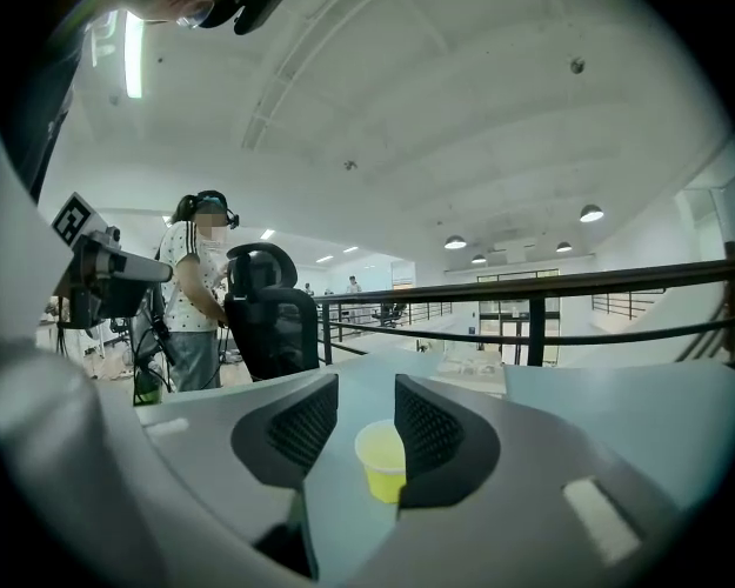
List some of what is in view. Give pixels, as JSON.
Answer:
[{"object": "yellow cup", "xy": [383, 460]}]

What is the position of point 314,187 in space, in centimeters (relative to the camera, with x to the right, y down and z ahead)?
(-99.5, -200.3, 297.8)

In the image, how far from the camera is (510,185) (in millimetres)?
3136

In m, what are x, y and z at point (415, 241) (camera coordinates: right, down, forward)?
(1.482, -1.606, 5.246)

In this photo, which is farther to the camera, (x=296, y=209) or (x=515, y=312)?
(x=515, y=312)

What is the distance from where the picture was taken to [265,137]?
77.75 inches

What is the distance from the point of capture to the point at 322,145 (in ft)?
7.966

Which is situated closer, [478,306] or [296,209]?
[296,209]

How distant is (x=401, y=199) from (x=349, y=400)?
15.789ft

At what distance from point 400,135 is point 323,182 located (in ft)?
5.389

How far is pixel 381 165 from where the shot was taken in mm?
3049

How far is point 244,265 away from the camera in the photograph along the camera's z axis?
1.664 feet

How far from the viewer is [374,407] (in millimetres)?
331

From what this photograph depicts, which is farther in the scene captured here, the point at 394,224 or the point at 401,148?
the point at 394,224

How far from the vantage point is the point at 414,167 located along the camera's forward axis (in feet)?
10.183

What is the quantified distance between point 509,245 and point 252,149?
22.515 ft

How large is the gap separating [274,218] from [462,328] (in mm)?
6886

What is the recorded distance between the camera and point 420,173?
327.9 centimetres
